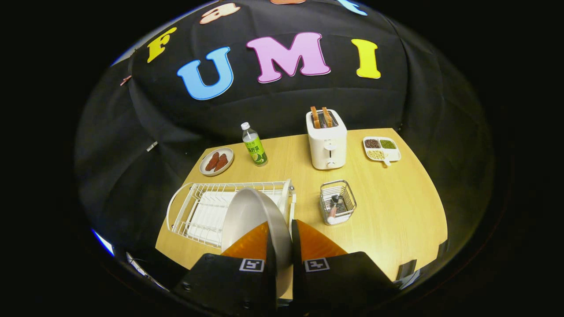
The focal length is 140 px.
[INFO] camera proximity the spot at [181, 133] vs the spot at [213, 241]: spot at [213, 241]
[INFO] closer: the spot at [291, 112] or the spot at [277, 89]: spot at [277, 89]
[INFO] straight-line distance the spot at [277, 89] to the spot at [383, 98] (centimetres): 61.6
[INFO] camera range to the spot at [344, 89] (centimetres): 58.9
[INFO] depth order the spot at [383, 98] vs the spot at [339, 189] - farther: spot at [383, 98]
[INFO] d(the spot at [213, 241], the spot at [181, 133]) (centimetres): 73.8
